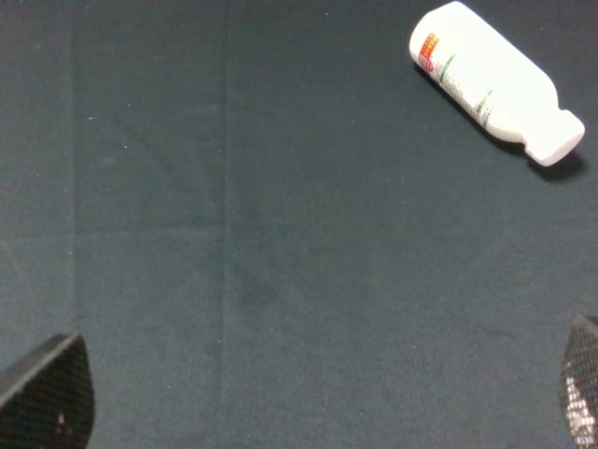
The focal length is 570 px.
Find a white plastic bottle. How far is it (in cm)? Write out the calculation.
Position in the image: (489, 77)
Edges: (423, 19), (570, 150)
Size in the image = √((570 − 423)² + (150 − 19)²) = 197 px
Actual size ≈ 15.3 cm
Depth = focal length × actual size ÷ size in the image = 570 × 15.3 ÷ 197 = 44.3 cm
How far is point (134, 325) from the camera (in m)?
0.37
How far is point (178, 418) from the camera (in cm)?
33.8
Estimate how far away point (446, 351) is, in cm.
36.5
